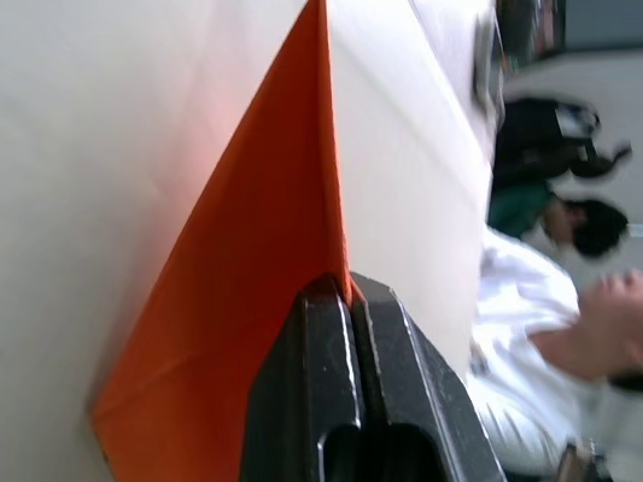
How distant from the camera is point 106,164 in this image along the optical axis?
91 mm

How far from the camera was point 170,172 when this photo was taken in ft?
0.34

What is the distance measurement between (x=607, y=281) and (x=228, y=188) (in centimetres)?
99.3

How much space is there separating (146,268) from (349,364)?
0.05 meters

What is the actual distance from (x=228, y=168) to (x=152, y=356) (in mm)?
43

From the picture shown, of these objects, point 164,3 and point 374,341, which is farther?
point 164,3

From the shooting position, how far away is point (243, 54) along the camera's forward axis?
128 millimetres

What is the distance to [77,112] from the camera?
0.09 m

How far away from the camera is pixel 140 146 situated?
0.10 metres

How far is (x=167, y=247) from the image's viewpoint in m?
0.10

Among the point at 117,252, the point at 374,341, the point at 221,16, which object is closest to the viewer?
the point at 374,341

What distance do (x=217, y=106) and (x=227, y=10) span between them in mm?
27

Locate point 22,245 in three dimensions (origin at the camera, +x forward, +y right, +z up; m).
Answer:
(0.076, -0.050, -0.001)

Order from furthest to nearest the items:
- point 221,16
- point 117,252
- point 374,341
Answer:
point 221,16 > point 117,252 > point 374,341

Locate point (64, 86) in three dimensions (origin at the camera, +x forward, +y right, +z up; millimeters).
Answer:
(84, -46, 28)

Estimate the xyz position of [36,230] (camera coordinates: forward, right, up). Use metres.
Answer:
(0.079, -0.049, 0.002)

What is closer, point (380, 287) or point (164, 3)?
point (380, 287)

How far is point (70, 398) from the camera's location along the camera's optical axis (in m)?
0.08

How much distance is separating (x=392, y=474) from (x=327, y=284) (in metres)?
0.03

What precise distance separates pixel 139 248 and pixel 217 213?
0.02m

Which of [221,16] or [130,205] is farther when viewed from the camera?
[221,16]

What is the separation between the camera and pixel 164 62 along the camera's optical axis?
0.10 meters

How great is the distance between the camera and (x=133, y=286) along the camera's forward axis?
3.72 inches
